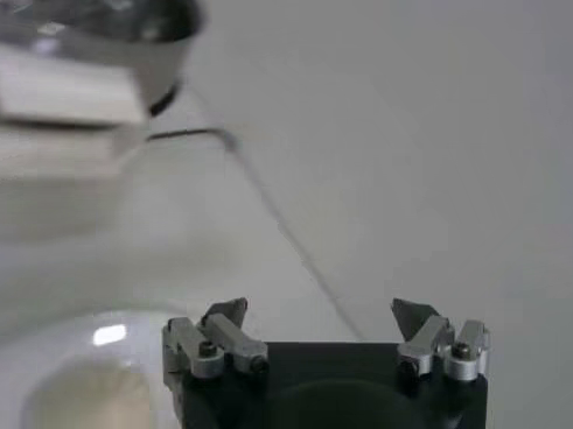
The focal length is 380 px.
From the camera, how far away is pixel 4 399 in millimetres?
265

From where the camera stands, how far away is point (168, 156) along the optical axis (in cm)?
52.3

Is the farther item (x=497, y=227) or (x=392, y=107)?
(x=392, y=107)

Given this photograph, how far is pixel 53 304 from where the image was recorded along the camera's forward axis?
1.094 feet

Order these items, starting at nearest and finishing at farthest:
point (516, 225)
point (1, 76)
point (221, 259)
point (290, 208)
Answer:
point (1, 76) → point (516, 225) → point (221, 259) → point (290, 208)

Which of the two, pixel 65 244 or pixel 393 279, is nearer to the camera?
pixel 65 244

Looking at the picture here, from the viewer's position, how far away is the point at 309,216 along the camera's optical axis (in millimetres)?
549

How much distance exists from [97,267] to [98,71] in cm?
20.4

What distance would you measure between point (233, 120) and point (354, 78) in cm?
24.1

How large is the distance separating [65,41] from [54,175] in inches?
3.39

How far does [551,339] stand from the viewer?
35.4 centimetres

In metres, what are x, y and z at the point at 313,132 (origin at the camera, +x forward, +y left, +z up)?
(0.523, -0.037, 0.112)

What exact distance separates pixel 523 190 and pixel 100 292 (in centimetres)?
41.0

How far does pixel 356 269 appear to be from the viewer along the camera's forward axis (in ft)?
1.654

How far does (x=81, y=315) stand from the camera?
13.35 inches

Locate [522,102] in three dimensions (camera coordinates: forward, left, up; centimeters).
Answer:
(34.5, -22.0, 10.5)

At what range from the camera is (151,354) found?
334mm

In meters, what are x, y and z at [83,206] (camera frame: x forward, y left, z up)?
(0.406, 0.211, 0.008)

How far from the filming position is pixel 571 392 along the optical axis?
34.8 centimetres

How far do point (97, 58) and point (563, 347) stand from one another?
452mm

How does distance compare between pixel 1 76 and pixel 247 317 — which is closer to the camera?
pixel 1 76

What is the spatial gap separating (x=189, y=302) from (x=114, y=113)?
22.3 cm

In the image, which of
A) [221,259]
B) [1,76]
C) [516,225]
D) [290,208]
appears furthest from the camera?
[290,208]
